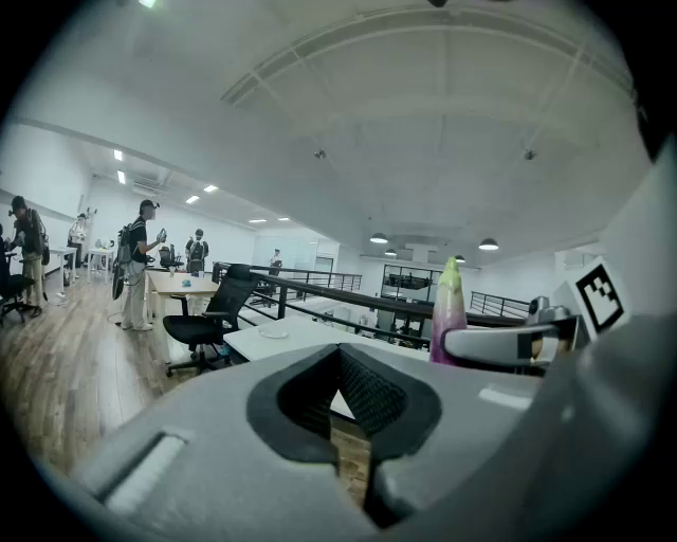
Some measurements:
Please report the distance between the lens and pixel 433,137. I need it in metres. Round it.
About 2.07 metres from the camera.

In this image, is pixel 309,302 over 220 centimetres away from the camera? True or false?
true

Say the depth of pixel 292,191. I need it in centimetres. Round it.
Somewhere near 308 centimetres.

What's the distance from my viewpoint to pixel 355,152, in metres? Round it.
2.81 metres, roughly.

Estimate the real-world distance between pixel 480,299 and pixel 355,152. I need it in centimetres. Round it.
Approximately 762 centimetres.

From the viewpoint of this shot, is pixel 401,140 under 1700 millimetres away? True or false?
false

